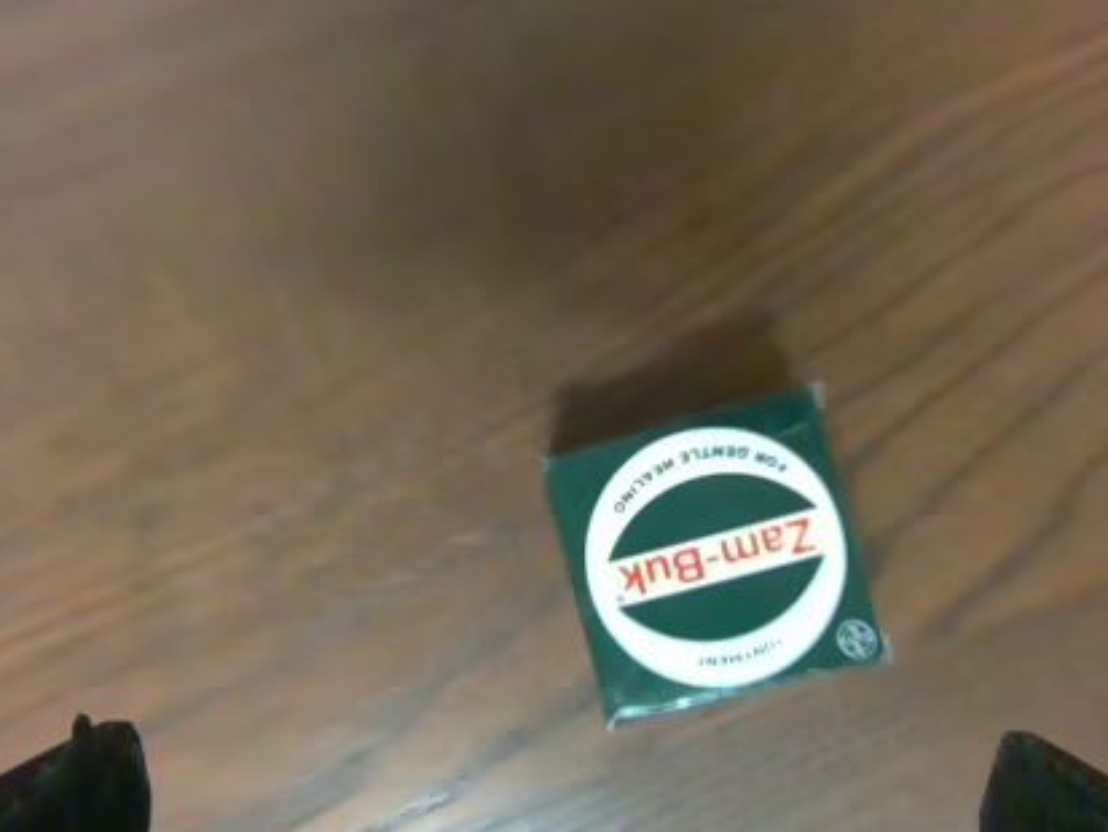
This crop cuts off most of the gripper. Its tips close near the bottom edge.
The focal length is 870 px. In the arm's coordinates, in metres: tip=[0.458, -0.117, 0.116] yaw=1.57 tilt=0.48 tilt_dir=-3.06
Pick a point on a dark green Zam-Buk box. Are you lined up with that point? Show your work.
Dark green Zam-Buk box: at (698, 505)
Spot straight below the gripper: (585, 665)
Offset right in the image ≈ 0.024 m
Offset up in the image ≈ 0.035 m
Image right, in the arm's axes = (cos(yaw), sin(yaw)) = (cos(1.57), sin(1.57)) = (0.001, 1.000)
Image up, in the arm's axes = (-sin(yaw), cos(yaw)) = (-1.000, 0.001)
Move = offset right · image right + offset up · image up = 0.024 · (0.001, 1.000) + 0.035 · (-1.000, 0.001) = (-0.035, 0.024) m
Target = tip + move = (0.458, -0.117) + (-0.035, 0.024) = (0.423, -0.093) m
Distance to move = √((-0.035)² + 0.024²) = 0.042 m
Lined up (within 0.02 m)? 0.042 ≥ 0.02, so no
